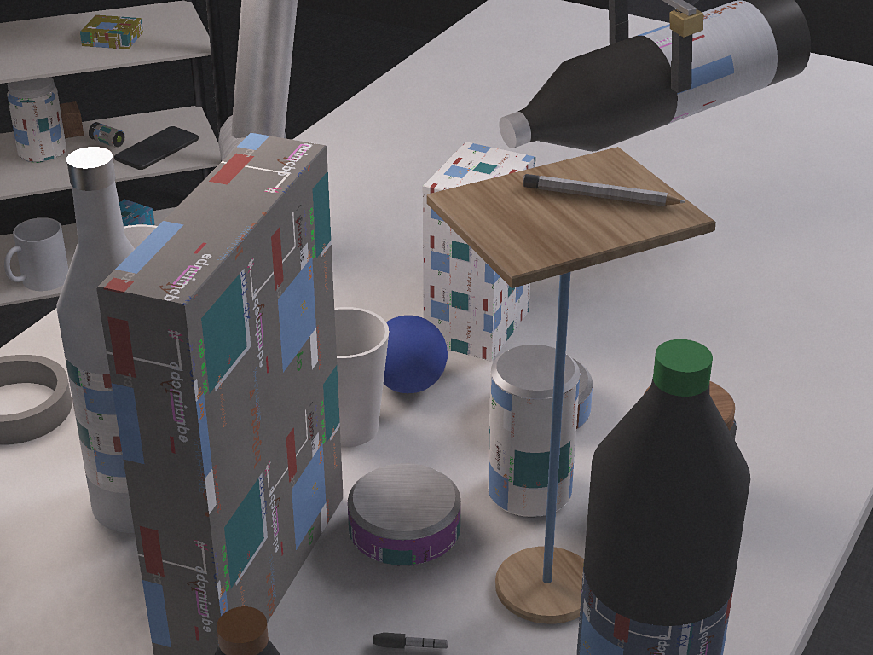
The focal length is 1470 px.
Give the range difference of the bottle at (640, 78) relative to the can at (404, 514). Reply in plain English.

Relative to the can at (404, 514), the bottle at (640, 78) is further back by 24.9 centimeters.

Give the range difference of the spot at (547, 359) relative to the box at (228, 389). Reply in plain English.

Relative to the box at (228, 389), the spot at (547, 359) is further back by 19.8 centimeters.

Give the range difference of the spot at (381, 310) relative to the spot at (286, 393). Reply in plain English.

Relative to the spot at (286, 393), the spot at (381, 310) is further back by 37.6 centimeters.

